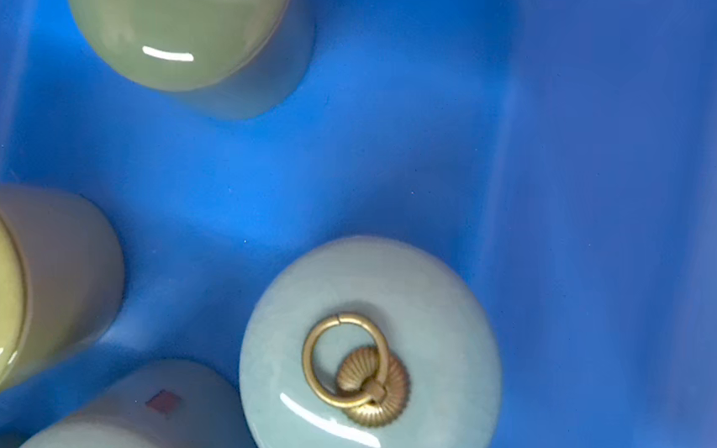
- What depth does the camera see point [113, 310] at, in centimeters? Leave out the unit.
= 25.7
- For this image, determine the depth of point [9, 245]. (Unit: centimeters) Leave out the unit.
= 18.0
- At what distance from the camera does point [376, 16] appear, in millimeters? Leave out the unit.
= 263
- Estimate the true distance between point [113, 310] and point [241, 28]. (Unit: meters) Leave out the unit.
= 0.146
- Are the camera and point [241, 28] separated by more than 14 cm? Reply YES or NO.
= YES
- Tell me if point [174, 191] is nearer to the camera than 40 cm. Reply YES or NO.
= YES
